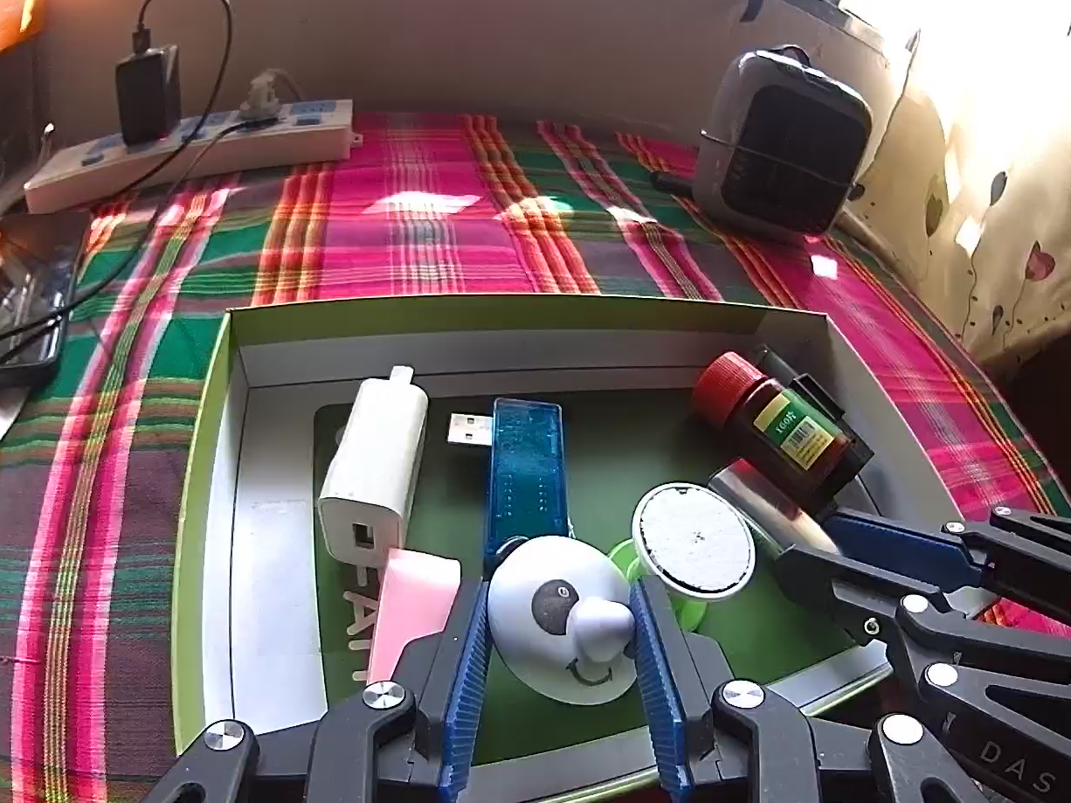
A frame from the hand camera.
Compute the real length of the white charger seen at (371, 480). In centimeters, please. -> 5.2 centimetres
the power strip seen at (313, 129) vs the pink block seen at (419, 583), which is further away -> the power strip
